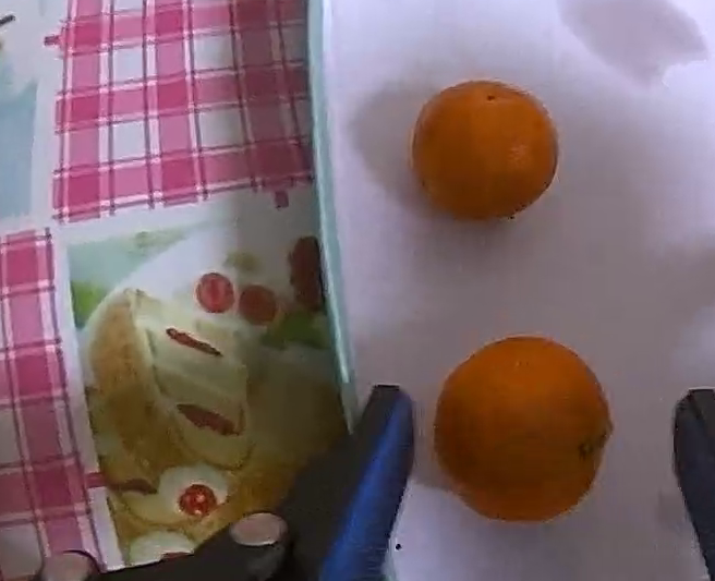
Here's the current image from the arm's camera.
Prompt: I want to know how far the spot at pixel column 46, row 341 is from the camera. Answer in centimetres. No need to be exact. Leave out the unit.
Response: 15

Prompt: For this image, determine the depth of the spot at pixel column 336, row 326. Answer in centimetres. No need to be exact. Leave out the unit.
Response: 13

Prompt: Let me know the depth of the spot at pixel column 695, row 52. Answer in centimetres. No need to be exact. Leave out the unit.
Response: 21

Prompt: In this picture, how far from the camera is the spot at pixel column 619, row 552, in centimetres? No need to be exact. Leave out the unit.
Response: 15

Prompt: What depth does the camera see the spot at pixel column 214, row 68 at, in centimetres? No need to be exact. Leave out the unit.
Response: 18

